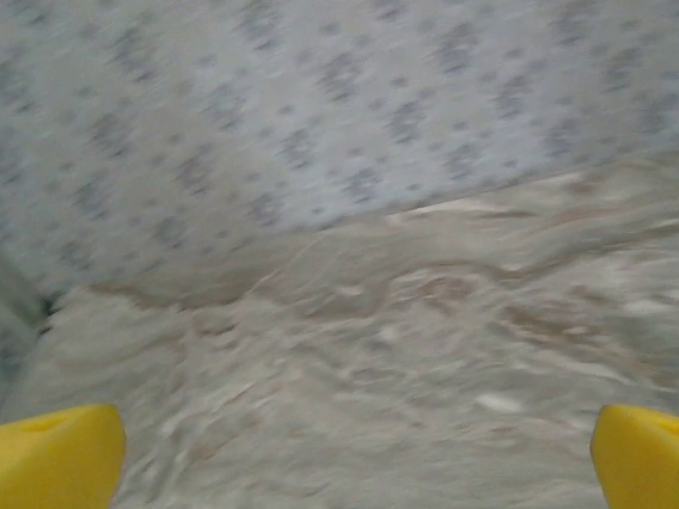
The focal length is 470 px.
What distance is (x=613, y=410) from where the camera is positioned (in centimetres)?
8.8

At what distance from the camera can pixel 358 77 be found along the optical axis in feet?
1.50

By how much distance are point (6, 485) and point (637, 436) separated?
99mm

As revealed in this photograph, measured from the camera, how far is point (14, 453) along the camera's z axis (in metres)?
0.07

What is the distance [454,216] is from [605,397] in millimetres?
243

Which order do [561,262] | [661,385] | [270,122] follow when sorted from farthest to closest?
1. [270,122]
2. [561,262]
3. [661,385]

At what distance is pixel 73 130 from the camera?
1.508ft

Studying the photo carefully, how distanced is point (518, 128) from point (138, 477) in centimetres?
50.0

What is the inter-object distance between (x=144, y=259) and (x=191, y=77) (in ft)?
0.79

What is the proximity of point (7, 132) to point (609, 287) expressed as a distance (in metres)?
0.58

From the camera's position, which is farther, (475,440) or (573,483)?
(475,440)

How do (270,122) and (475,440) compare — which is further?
(270,122)

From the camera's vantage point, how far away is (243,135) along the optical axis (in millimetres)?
483

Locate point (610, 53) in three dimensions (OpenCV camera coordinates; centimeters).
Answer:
(27.7, -20.6, 46.9)

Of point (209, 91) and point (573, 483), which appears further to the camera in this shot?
point (209, 91)

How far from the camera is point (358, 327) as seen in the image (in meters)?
0.44

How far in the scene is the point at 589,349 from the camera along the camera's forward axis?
0.37 metres

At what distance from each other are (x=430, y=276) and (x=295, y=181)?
185 millimetres

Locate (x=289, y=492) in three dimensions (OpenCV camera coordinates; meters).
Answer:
(-0.036, 0.175, 0.343)

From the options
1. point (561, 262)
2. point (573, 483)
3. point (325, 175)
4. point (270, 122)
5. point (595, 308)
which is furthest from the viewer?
point (325, 175)

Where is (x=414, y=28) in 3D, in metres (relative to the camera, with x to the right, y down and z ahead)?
(0.070, -0.211, 0.433)

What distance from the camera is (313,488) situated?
0.34 meters

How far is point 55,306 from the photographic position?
583 mm
